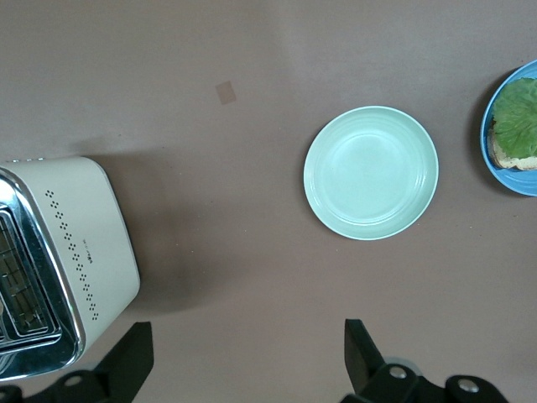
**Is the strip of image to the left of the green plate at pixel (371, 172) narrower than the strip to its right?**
No

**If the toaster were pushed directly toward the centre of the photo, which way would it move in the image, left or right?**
Right

